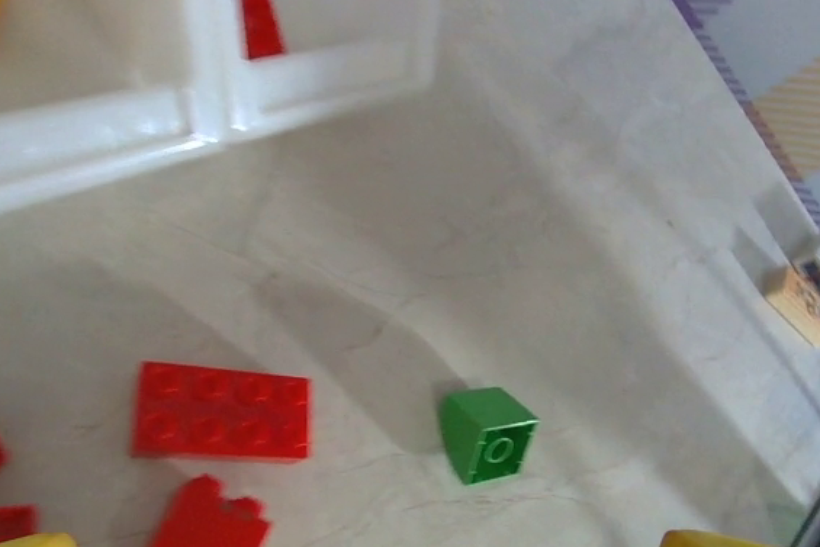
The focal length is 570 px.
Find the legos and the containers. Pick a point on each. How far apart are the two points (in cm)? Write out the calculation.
Legos: pixel (221, 412), depth ≈ 20.4 cm
Containers: pixel (66, 144), depth ≈ 18.9 cm
Gap across the image ≈ 10.3 cm
Depth gap = 20.4 − 18.9 = 1.5 cm
Distance = √(gap across the image² + depth gap²) = √(10.3² + 1.5²) = 10.4 cm
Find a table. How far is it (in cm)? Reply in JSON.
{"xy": [559, 260], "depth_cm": 33.4}
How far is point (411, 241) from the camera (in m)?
0.29
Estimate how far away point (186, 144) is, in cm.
21.6
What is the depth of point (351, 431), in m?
0.25
